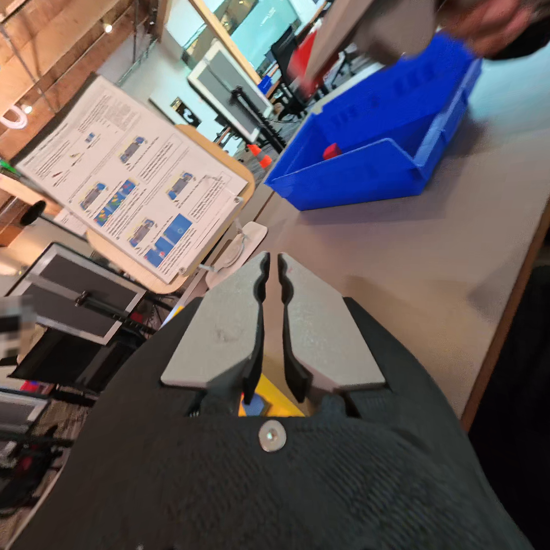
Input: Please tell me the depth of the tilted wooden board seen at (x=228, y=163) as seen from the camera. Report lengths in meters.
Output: about 0.520 m
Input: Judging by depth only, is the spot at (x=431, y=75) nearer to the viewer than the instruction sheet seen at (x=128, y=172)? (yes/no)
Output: yes
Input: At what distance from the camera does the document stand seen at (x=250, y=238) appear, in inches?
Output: about 25.3 in
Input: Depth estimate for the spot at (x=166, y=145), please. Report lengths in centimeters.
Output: about 51.0 cm
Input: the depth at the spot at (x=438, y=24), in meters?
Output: about 0.171 m
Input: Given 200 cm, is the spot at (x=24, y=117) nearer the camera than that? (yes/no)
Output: no
